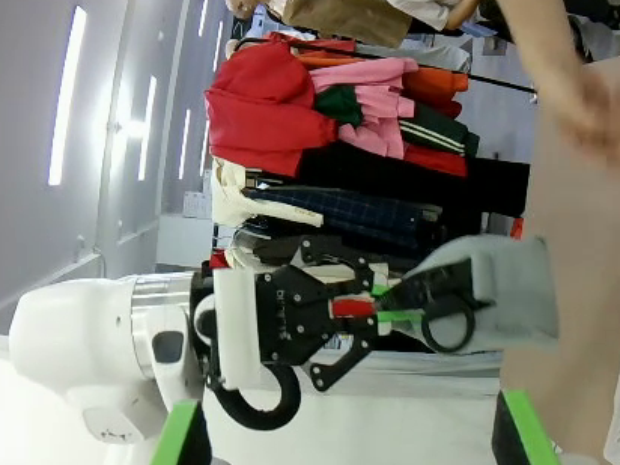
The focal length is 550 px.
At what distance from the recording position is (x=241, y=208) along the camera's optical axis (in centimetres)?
195.8

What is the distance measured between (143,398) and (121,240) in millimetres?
4372

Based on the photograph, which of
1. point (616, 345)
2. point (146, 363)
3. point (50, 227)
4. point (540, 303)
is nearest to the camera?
point (540, 303)

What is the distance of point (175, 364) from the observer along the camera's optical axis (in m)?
0.365

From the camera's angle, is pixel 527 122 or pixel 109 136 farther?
pixel 109 136

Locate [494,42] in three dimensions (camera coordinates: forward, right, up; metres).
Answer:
(3.022, 1.089, 1.146)

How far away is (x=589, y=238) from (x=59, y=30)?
9.356 feet

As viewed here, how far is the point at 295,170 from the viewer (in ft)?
6.038

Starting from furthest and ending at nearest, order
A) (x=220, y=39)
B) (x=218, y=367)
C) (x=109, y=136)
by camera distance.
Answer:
(x=220, y=39) → (x=109, y=136) → (x=218, y=367)

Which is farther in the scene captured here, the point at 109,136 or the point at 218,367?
the point at 109,136

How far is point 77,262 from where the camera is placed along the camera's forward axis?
353.0 cm

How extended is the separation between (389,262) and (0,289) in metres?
1.835

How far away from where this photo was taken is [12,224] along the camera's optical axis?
245.0 centimetres

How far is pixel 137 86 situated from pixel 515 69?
3.096m

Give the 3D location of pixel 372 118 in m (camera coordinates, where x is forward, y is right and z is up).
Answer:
(1.803, 0.207, 0.384)

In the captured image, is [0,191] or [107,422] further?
[0,191]

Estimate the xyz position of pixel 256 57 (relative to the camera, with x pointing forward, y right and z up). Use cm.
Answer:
(181.9, -18.8, 60.1)

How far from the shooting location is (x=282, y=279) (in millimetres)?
439

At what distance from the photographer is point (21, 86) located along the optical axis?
92.41 inches

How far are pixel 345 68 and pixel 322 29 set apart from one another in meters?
1.304

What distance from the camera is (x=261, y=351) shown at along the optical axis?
16.43 inches

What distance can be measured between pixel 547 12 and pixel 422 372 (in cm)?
190.6

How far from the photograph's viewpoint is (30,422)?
1.746 metres
